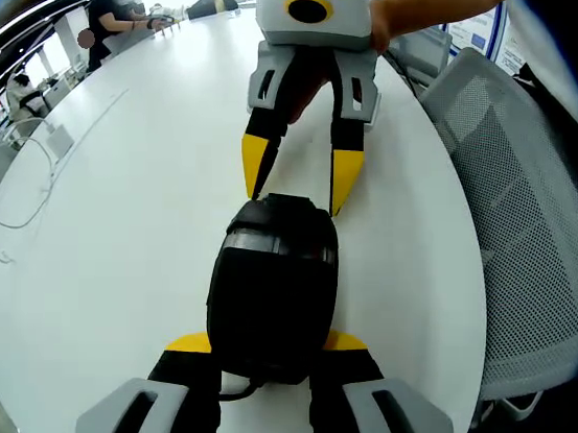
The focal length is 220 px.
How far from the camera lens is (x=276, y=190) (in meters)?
0.19

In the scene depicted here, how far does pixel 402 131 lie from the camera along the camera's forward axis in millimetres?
247

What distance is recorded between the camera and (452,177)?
213 millimetres

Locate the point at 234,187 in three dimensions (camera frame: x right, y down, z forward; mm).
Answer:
(-48, -26, 191)

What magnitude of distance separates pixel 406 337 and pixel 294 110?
7.74 inches

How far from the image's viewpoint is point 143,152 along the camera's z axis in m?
0.22

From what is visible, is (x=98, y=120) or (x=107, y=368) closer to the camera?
(x=107, y=368)

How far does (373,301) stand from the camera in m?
0.15

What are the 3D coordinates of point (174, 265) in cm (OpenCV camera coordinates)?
(-9.0, 3.8, 15.3)

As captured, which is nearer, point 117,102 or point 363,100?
point 363,100

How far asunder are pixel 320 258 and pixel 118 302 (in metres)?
0.17

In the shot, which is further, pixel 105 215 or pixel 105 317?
pixel 105 215

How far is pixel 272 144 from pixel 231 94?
0.19 meters

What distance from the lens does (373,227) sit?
0.18 metres

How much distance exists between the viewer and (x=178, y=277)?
0.15 m

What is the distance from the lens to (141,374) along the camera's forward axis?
0.349 ft

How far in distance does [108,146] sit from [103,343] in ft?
0.88
